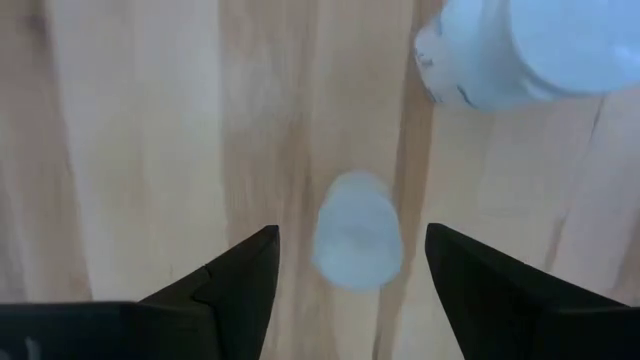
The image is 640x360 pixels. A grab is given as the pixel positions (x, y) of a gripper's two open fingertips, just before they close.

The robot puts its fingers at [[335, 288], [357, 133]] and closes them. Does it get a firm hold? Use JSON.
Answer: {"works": true}

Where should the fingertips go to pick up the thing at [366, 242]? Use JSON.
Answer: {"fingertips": [[293, 217], [421, 218]]}

